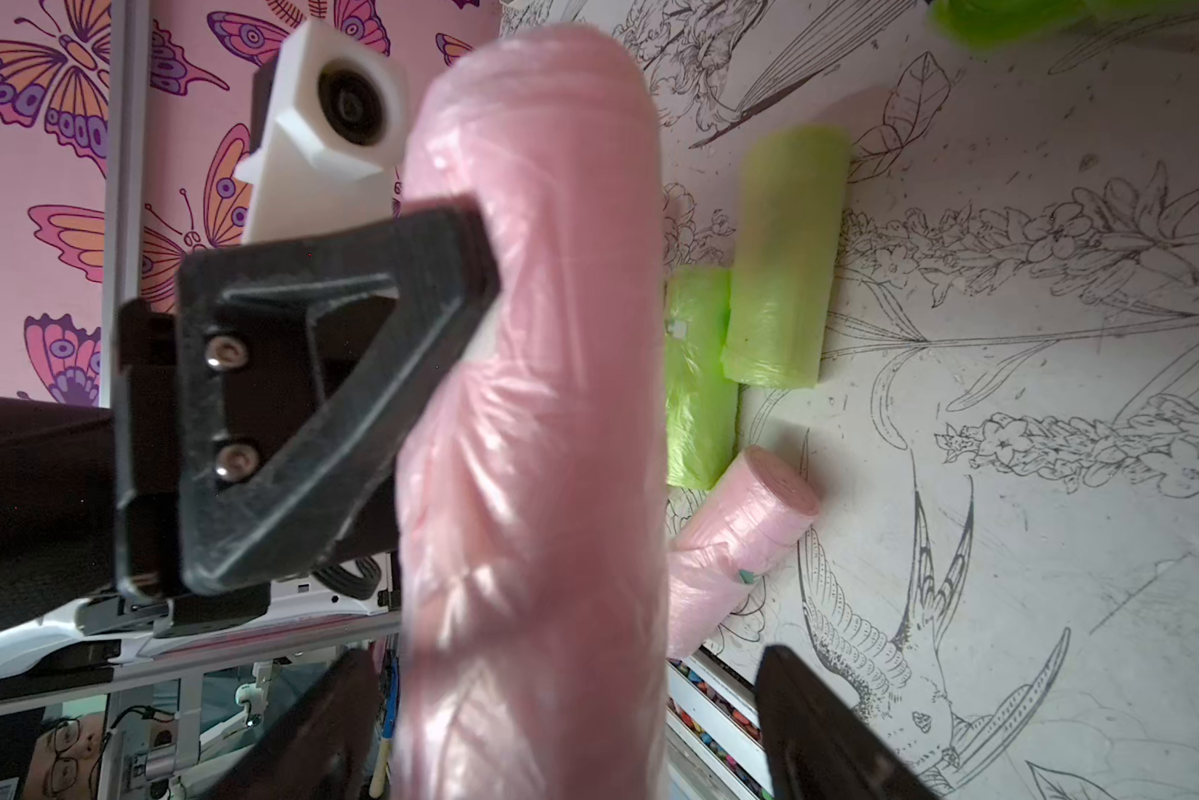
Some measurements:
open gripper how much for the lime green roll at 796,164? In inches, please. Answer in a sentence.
To grasp the lime green roll at 796,164, the gripper must open about 2.1 in.

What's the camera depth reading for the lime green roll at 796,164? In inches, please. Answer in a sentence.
The distance between the camera and the lime green roll at 796,164 comes out to 10.4 in.

